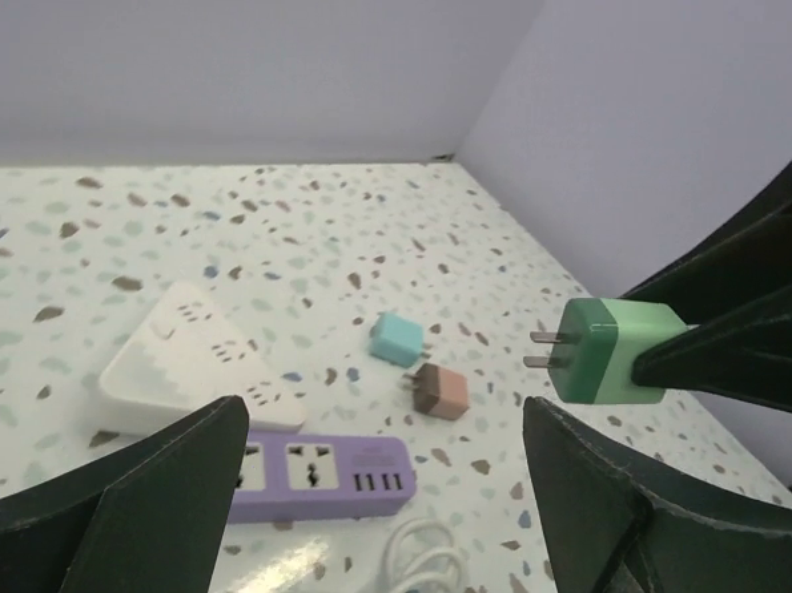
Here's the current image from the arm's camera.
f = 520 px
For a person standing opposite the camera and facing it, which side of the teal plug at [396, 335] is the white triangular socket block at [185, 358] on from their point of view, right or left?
right
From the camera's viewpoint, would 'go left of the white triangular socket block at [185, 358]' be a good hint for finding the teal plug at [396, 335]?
no
